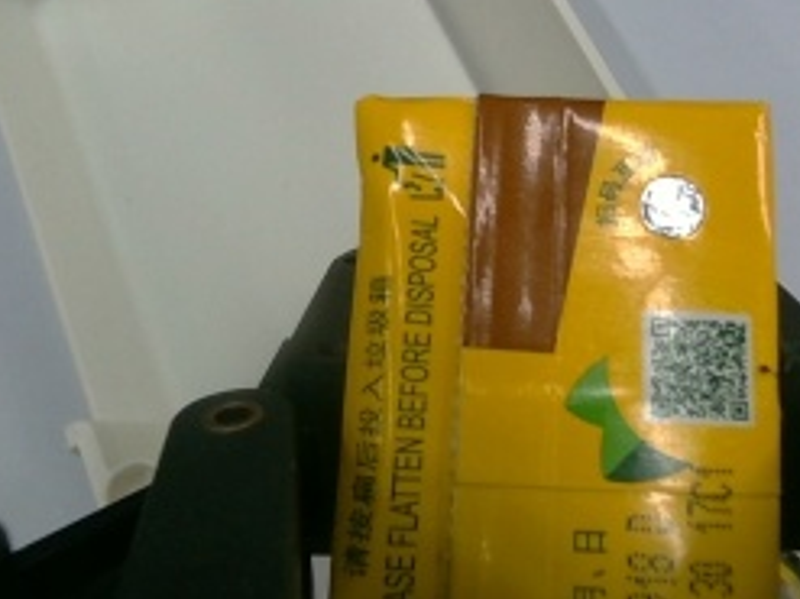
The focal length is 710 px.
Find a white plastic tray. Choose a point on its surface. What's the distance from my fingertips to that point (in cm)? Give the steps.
Where the fingertips would meet: at (552, 328), depth ≈ 11.2 cm
White plastic tray: at (195, 17), depth ≈ 32.4 cm
Ahead = object depth − fingertip depth = 32.4 − 11.2 = 21.2 cm
Right of the fingertips ≈ -14.8 cm
Down from the fingertips ≈ -12.8 cm
Total distance = √(ahead² + right² + down²) = √(21.2² + (-14.8)² + (-12.8)²) = 28.8 cm
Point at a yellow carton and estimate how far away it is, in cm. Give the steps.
Pixel: (591, 555)
Edges: (350, 377), (774, 387)
Span in pixels = √((774 − 350)² + (387 − 377)²) = 424 px
True span ≈ 4.5 cm
Depth = focal length × true span / span in pixels = 710 × 4.5 / 424 = 7.5 cm
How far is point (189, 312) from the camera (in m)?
0.283
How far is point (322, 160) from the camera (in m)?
0.306
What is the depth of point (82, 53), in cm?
31.5
